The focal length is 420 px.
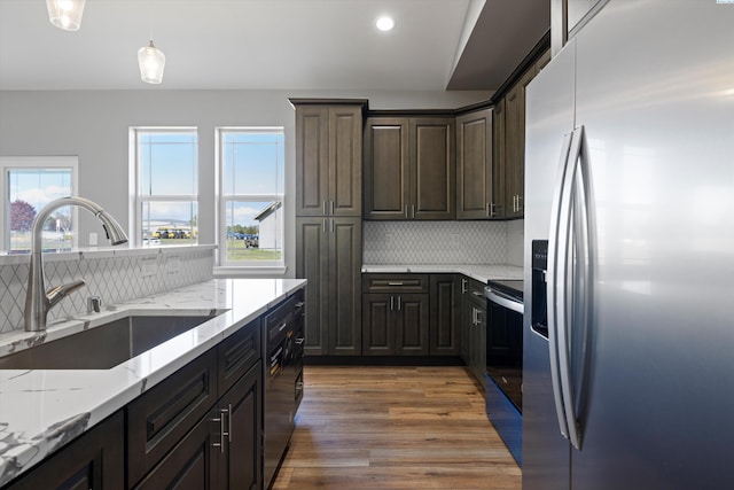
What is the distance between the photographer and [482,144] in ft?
13.0

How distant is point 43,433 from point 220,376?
749mm

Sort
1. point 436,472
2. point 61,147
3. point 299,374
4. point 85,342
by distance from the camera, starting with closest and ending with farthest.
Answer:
point 85,342 → point 436,472 → point 299,374 → point 61,147

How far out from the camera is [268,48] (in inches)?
160

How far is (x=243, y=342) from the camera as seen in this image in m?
1.57

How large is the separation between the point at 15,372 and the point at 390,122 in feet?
12.4

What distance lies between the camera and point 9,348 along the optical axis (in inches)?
43.2

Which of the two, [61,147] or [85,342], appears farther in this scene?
[61,147]

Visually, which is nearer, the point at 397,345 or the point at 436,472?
the point at 436,472

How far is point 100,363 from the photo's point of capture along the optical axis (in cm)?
145

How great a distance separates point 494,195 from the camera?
3.83 metres

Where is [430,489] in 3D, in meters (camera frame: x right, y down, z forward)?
(0.31, 1.19, 2.03)

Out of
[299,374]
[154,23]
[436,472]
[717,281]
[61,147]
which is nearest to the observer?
[717,281]

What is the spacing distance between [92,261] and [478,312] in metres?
2.57

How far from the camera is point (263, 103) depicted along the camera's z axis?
4.60 metres

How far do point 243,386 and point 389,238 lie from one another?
316cm

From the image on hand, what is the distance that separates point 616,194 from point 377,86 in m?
3.91

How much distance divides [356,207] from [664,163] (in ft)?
10.7

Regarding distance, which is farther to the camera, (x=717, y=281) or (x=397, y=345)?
(x=397, y=345)

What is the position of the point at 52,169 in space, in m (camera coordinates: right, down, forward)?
(-3.57, -0.86, 4.72)

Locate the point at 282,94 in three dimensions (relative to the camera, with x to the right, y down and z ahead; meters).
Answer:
(-0.93, -1.65, 4.58)

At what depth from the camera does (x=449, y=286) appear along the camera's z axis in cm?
397

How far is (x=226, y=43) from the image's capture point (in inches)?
158
